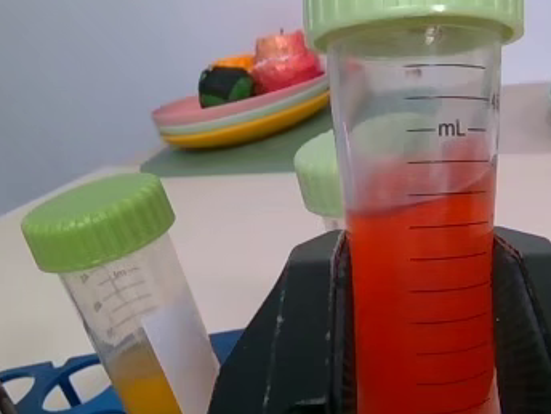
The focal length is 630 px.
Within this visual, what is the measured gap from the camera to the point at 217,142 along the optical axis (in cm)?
61.5

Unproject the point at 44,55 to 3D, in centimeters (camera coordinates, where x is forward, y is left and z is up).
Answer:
(92.3, 31.2, 20.5)

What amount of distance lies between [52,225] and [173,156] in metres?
0.547

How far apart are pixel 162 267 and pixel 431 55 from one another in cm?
9.5

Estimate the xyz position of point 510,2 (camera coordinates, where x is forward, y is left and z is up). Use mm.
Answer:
(86, -32, 28)

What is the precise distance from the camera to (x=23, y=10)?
0.905m

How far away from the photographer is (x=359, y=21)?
3.34 inches

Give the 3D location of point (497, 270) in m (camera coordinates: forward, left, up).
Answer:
(0.095, -0.035, -0.010)

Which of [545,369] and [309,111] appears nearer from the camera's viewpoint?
[545,369]

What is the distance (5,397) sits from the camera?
198 millimetres

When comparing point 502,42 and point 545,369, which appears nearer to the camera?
point 545,369

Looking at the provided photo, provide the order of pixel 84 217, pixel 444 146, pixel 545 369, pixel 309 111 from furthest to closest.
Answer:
pixel 309 111
pixel 84 217
pixel 444 146
pixel 545 369

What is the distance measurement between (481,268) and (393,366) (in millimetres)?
21

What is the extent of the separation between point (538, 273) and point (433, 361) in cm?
2.3

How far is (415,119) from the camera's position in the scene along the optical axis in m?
0.089

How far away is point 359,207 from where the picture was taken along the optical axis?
97 mm

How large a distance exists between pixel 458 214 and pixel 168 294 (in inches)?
3.61

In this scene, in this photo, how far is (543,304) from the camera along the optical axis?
74 mm

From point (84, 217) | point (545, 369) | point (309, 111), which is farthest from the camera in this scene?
point (309, 111)

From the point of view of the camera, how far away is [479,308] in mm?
96

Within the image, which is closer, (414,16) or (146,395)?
(414,16)

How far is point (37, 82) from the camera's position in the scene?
0.953 m
